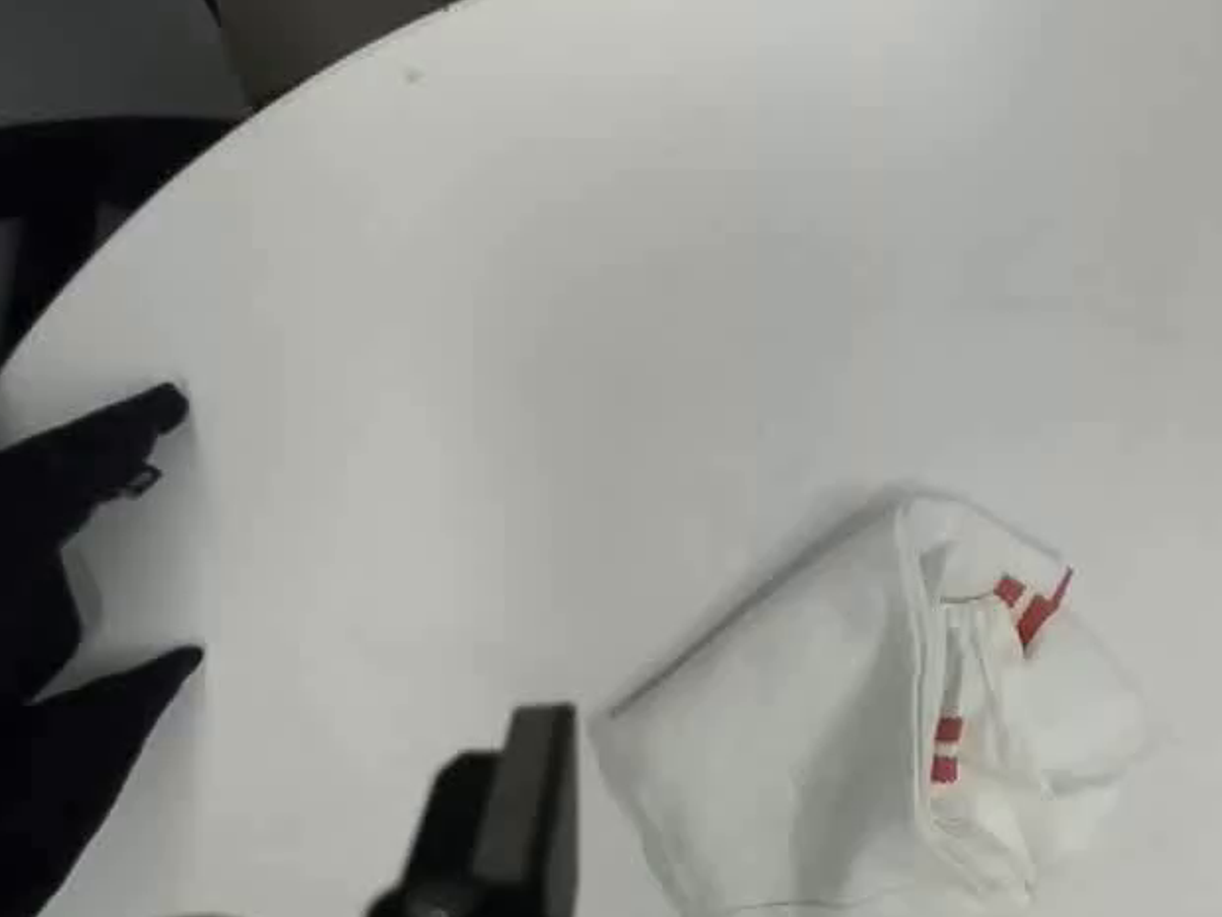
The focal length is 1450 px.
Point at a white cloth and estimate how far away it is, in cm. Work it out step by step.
Location: (864, 760)
Endpoints: (656, 869), (1088, 633)
Size in the image = sqrt((1088 - 656)^2 + (869 - 633)^2) = 492 px
Real size: about 20.7 cm
Depth = focal length * real size / size in the image = 1450 * 20.7 / 492 = 61.0 cm
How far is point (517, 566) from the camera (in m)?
0.584
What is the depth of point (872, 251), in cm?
53.9
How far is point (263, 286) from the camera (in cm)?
55.6
